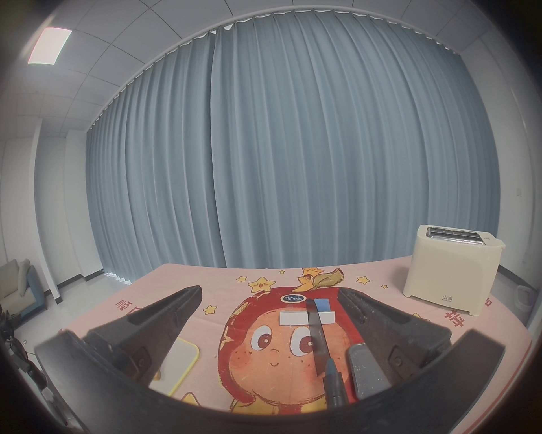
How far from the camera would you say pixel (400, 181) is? About 0.804 meters.
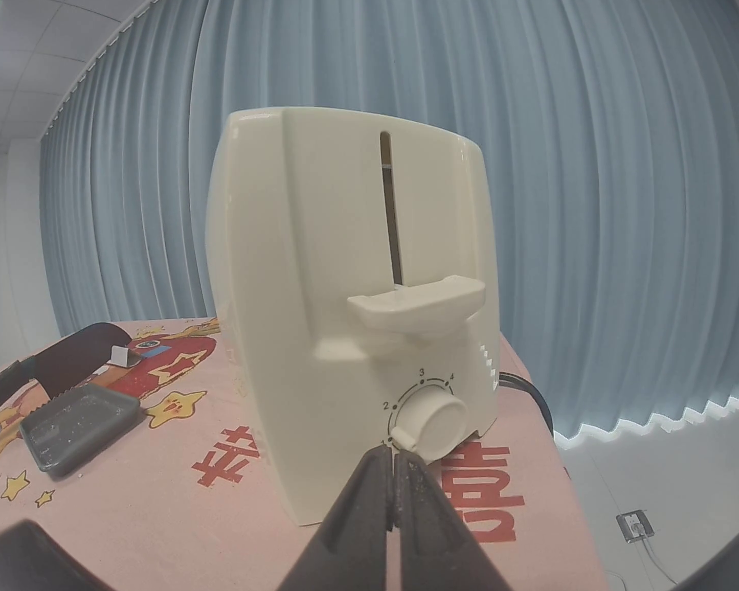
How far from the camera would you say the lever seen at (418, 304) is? About 0.079 meters.
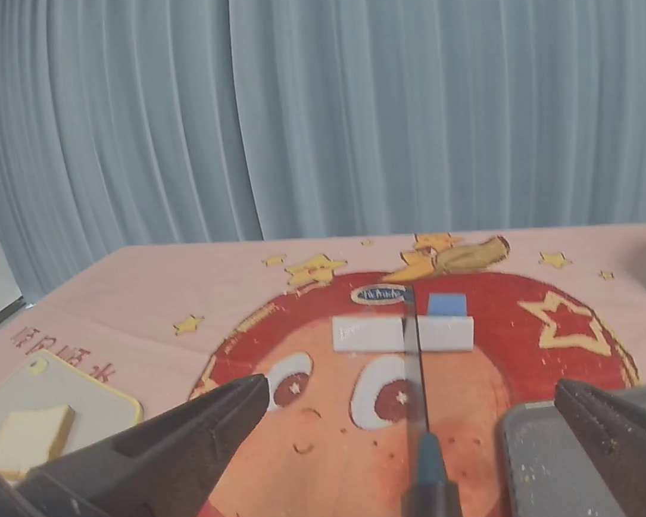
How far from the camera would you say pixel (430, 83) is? About 0.733 meters.
